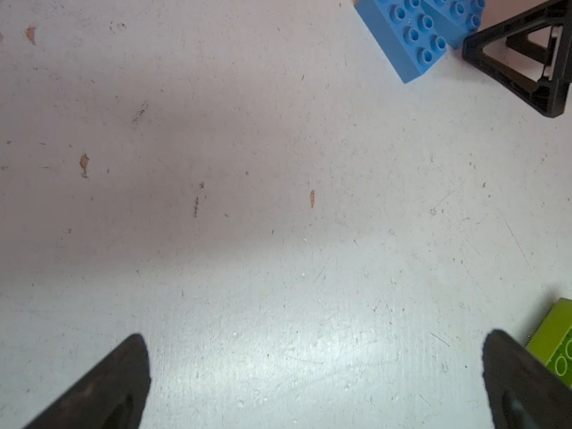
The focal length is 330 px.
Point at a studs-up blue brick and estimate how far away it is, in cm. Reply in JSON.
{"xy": [392, 14], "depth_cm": 22.0}
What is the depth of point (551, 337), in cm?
25.3
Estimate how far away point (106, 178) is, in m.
0.168
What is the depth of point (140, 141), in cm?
17.5
